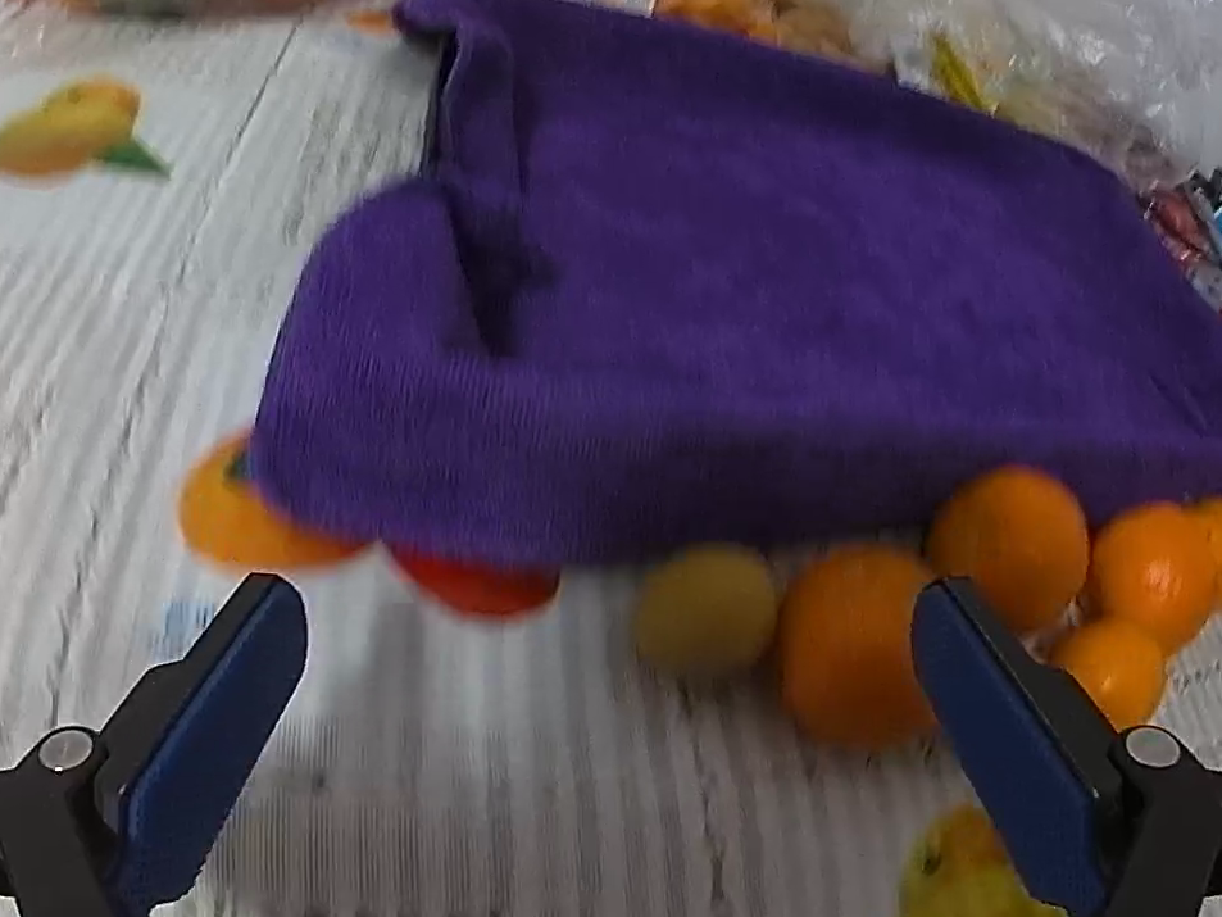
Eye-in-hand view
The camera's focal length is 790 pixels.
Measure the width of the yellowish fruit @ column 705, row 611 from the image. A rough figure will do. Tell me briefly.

I'd put it at 1 inch.

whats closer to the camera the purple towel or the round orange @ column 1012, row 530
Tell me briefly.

Going with the round orange.

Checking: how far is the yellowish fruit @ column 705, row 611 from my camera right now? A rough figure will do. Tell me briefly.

It's 6 inches away.

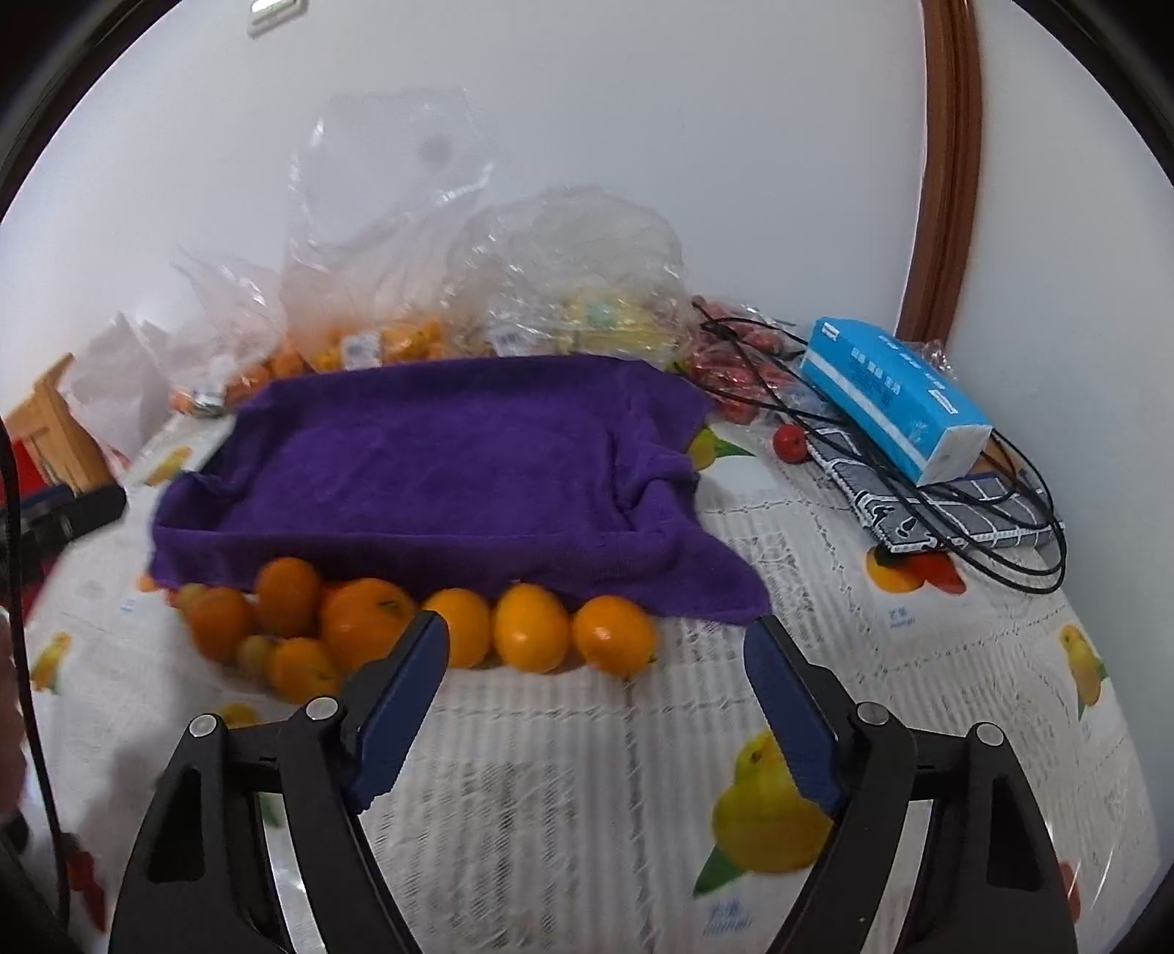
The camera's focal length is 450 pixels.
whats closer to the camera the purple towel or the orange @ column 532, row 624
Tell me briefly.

Going with the orange.

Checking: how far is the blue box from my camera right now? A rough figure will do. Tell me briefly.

It's 10 inches away.

